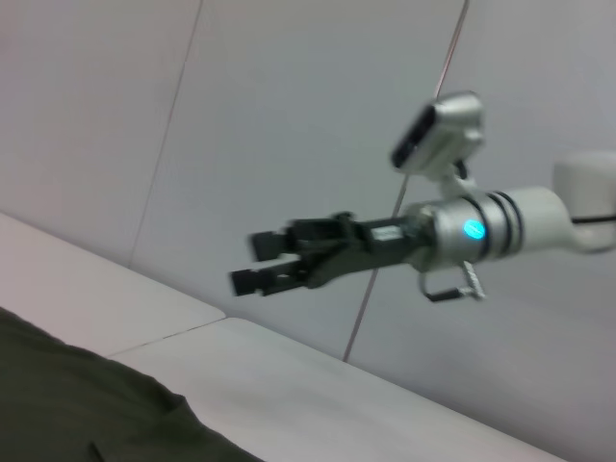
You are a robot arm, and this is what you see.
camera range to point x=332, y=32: 781 mm
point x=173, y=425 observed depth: 477 mm
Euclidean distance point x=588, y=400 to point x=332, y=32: 559 mm
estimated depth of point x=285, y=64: 805 mm
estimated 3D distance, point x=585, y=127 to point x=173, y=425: 560 mm
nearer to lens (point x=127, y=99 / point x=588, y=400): Point x=588, y=400
